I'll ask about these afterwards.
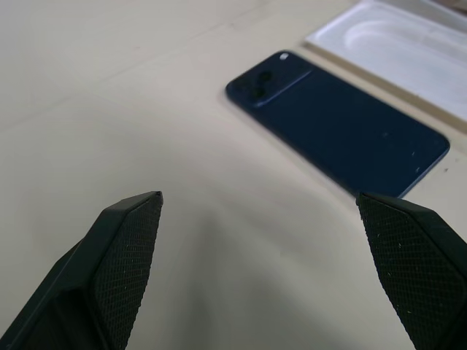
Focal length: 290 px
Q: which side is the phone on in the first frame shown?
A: Right.
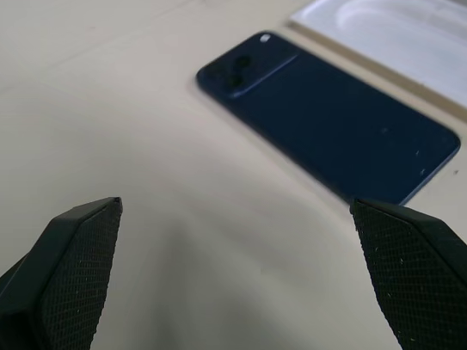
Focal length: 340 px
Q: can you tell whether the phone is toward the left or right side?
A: Right.
